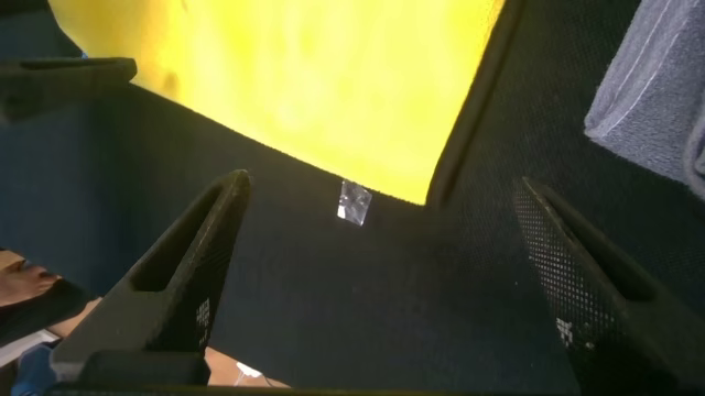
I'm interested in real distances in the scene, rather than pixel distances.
Tell me the distance between the spot at pixel (256, 230) and the spot at pixel (133, 118). Tell me briefly. Around 12.7cm.
Tell me the distance between the spot at pixel (39, 55) and the spot at pixel (94, 135). Tell me briefly. Around 7.6cm.
Tell me the distance between the spot at pixel (443, 254) and the spot at pixel (527, 161). Tell me briefly. Around 7.1cm.
